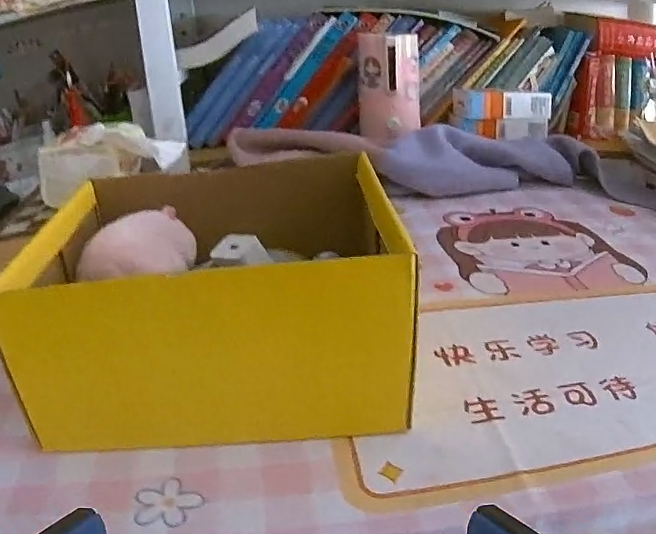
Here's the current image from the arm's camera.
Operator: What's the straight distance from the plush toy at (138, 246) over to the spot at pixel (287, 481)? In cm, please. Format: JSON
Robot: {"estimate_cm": 19.8}
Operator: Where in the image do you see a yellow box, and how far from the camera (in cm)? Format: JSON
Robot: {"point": [201, 344], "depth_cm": 30.3}
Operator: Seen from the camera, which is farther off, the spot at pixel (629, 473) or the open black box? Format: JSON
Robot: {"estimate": null}
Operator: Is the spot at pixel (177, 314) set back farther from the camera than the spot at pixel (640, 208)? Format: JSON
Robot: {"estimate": false}
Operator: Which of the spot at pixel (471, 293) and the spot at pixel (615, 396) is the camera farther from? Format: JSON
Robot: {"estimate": "spot at pixel (471, 293)"}
